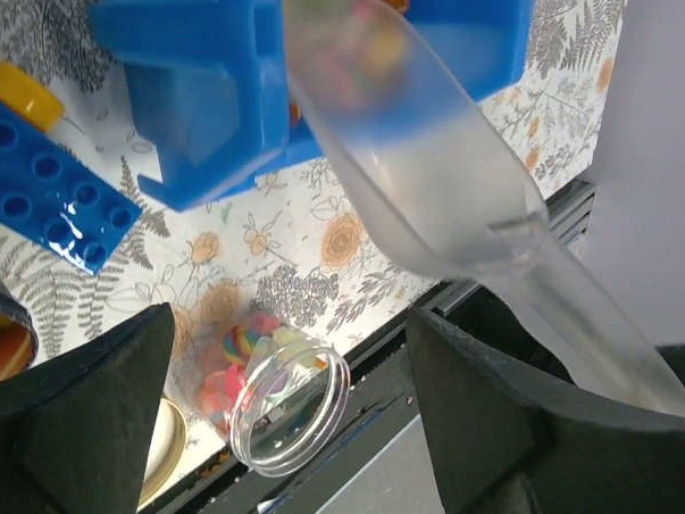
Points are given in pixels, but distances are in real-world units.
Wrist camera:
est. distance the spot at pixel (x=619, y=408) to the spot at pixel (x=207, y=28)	13cm
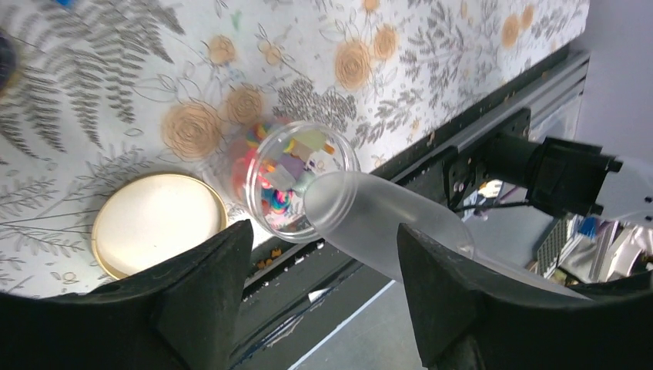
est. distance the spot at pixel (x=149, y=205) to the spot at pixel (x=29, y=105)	8cm
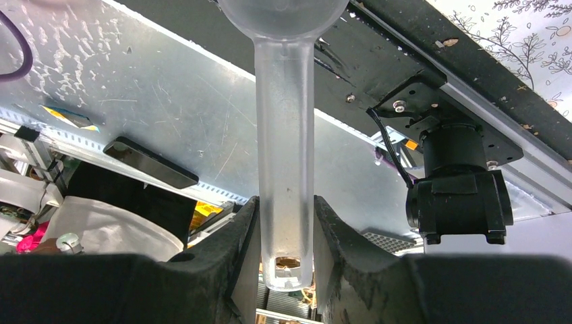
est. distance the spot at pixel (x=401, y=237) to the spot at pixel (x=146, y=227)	68cm
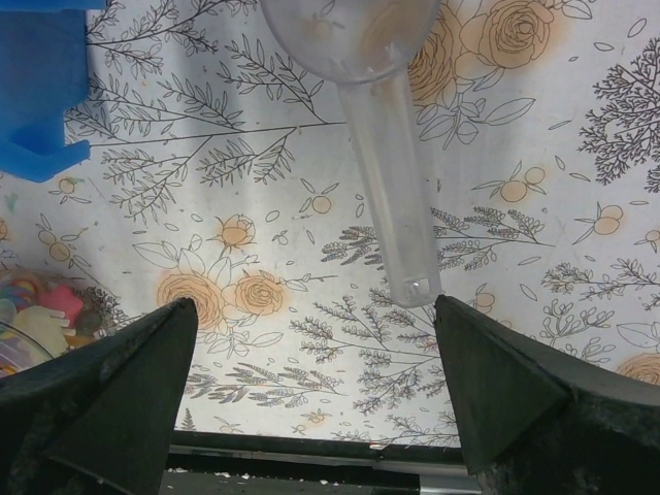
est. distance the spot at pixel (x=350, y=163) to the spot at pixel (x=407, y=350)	11cm
